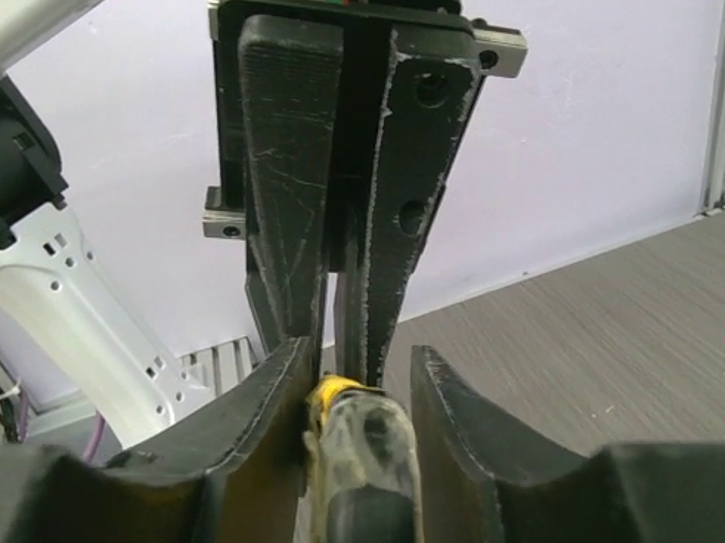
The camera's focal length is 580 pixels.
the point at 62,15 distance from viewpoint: 0.264 metres.
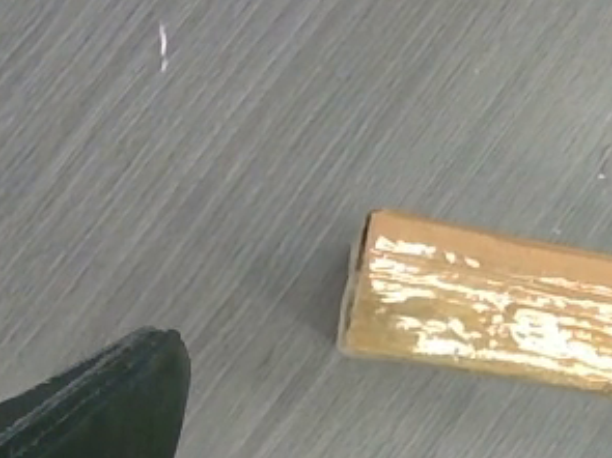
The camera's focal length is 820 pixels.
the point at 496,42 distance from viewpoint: 0.385 metres.
